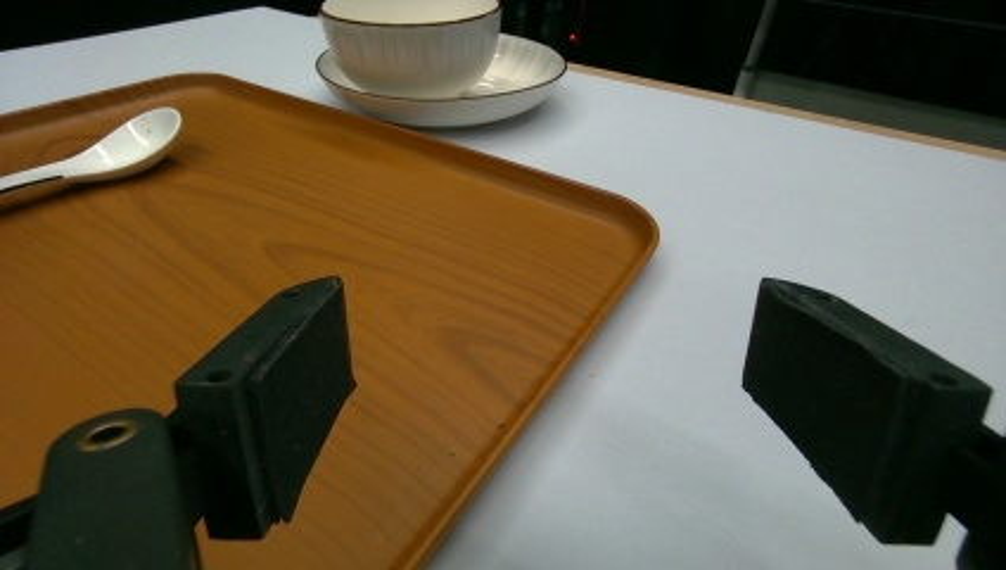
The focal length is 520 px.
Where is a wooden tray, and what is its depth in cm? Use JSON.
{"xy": [487, 255], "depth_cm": 23.2}
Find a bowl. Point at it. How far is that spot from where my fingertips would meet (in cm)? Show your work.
Where the fingertips would meet: at (542, 314), depth ≈ 11.2 cm
Bowl: at (409, 46), depth ≈ 29.7 cm
Ahead = object depth − fingertip depth = 29.7 − 11.2 = 18.5 cm
Right of the fingertips ≈ -6.3 cm
Down from the fingertips ≈ -14.4 cm
Distance = √(ahead² + right² + down²) = √(18.5² + (-6.3)² + (-14.4)²) = 24.3 cm
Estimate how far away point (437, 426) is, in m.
0.161
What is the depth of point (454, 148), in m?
0.293
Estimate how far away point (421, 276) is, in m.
0.219
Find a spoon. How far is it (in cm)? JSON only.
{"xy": [131, 148], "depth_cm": 28.5}
